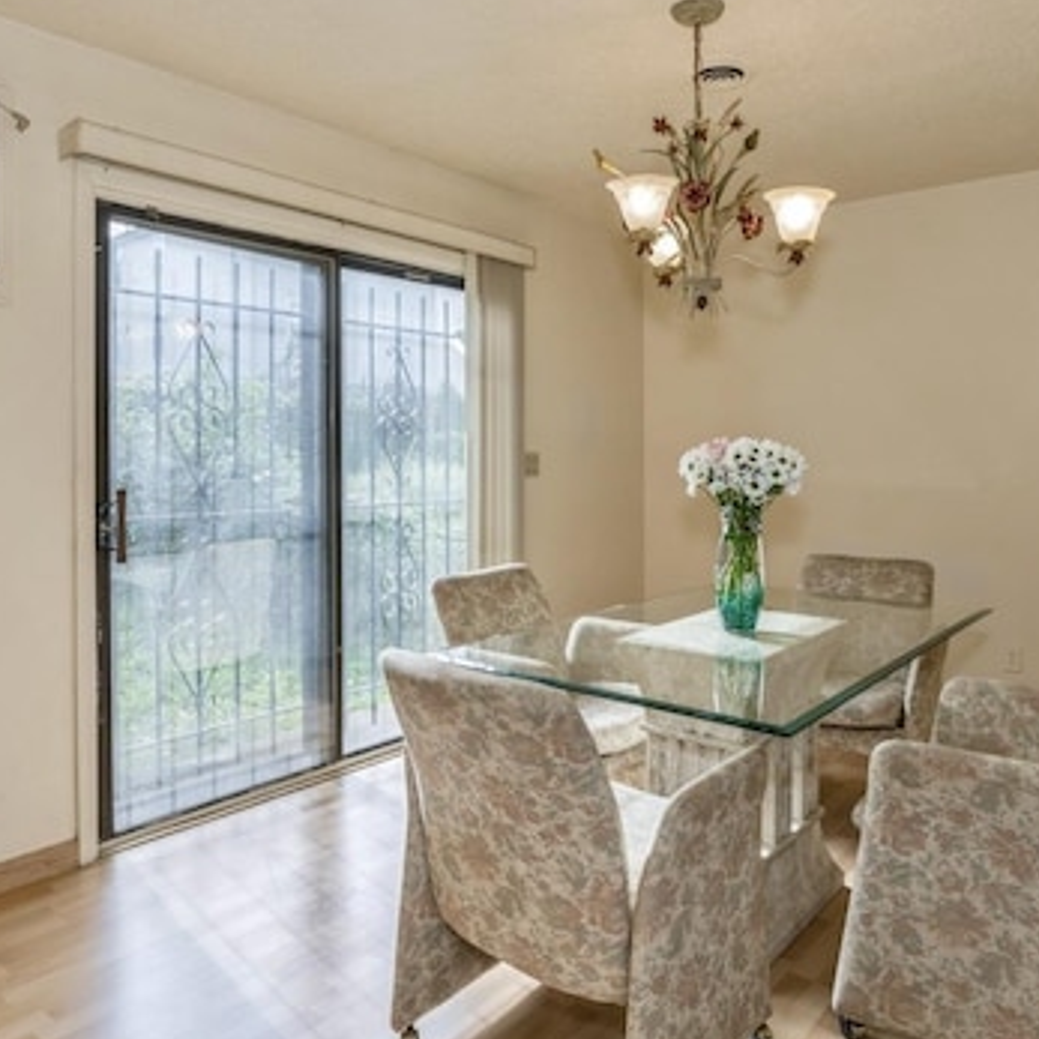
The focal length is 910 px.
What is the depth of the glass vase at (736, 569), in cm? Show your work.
Edges: (739, 503), (739, 635)
Actual size ≈ 39.0 cm
Size in pixels = 635 - 503 = 132 px
Depth = focal length × actual size / size in pixels = 910 × 39.0 / 132 = 268.9 cm
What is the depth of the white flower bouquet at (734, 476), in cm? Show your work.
Edges: (678, 463), (805, 474)
Actual size ≈ 36.4 cm
Size in pixels = √((805 - 678)² + (474 - 463)²) = 127 px
Depth = focal length × actual size / size in pixels = 910 × 36.4 / 127 = 260.8 cm
